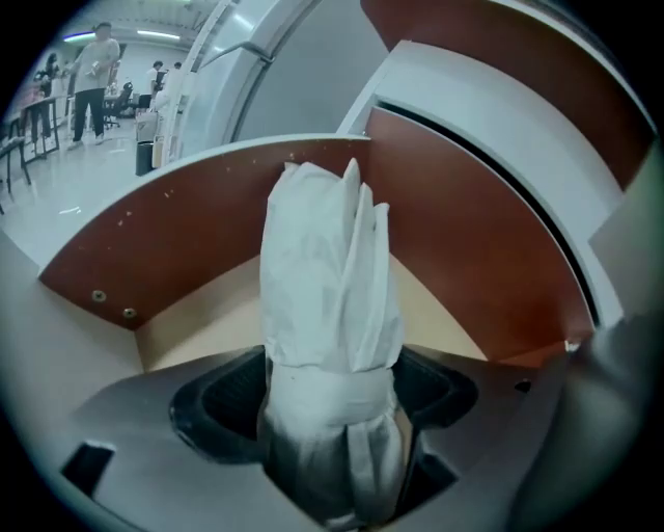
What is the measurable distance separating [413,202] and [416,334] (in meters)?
0.145

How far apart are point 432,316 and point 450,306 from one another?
30 mm

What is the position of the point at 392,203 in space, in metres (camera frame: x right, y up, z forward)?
(0.072, 0.074, 0.169)

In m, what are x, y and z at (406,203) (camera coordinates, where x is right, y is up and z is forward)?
(0.084, 0.071, 0.158)

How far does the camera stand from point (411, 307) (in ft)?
0.554

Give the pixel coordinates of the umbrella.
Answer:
(329, 301)

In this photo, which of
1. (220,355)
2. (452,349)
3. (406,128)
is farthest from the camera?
(452,349)

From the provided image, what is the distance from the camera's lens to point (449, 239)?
14.1 cm

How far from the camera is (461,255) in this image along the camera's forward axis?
0.138 m

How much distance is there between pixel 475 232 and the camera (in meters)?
0.118

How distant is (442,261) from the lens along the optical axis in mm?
156

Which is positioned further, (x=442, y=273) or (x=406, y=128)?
(x=442, y=273)

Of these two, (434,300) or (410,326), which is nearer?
(410,326)

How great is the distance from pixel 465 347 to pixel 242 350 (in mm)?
238

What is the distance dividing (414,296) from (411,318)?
29mm

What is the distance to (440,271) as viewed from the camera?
162 millimetres

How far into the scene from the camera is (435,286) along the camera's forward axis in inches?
6.85

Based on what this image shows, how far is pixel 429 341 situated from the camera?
0.497 feet
